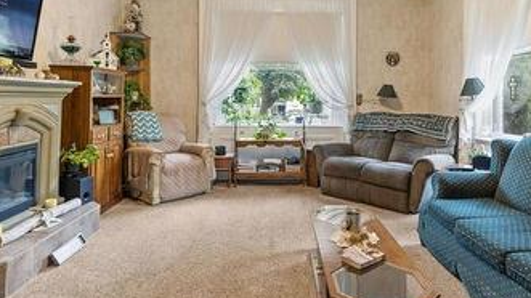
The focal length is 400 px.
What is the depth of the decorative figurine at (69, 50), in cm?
393.3
